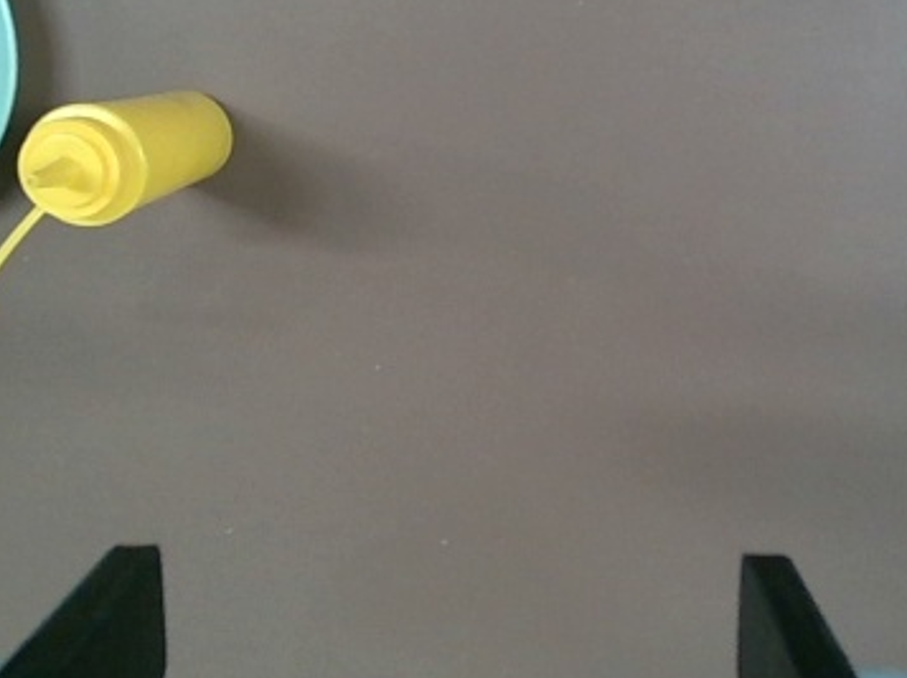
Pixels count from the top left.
Q: lateral offset of the yellow squeeze bottle from the end effector's fingertips. Measure in cm. No need to be exact. Reply in plain English. Answer: The lateral shift required before the jaws line up with the yellow squeeze bottle is 15 cm left.
How far forward must the end effector still travel before its fingertips come level with the yellow squeeze bottle (cm)? No need to be exact. Reply in plain English. Answer: In the pointing direction, the distance still to close between the jaws and the yellow squeeze bottle is 22 cm.
